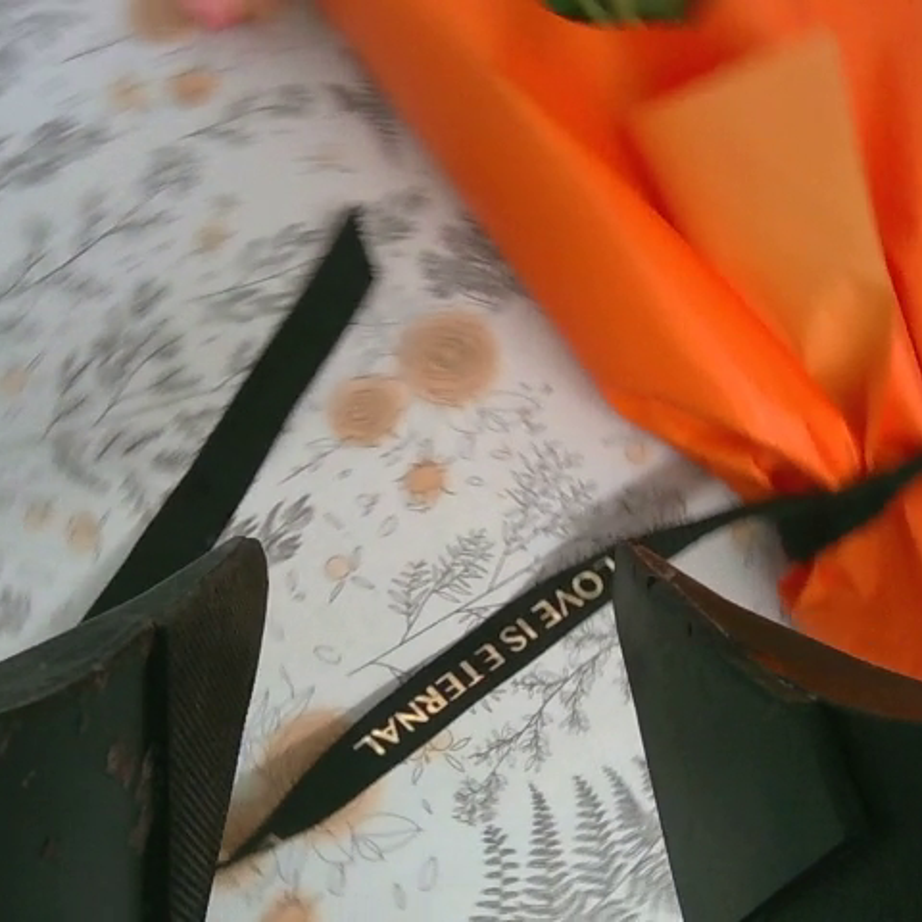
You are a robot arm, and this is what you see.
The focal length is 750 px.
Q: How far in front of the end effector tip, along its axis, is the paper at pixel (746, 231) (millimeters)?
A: Still 150 millimeters.
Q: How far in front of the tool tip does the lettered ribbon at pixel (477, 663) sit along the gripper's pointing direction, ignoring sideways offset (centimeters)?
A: 4.9 centimeters forward.
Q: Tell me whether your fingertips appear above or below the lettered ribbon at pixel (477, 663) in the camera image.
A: In the camera image, the fingertips are above the lettered ribbon at pixel (477, 663).
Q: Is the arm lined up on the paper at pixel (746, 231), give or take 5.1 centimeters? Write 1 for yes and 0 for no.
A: 0
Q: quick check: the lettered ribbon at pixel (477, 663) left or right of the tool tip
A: It's right for the lettered ribbon at pixel (477, 663).
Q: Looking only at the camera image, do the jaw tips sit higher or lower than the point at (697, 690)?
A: The jaw tips are higher in the camera image.
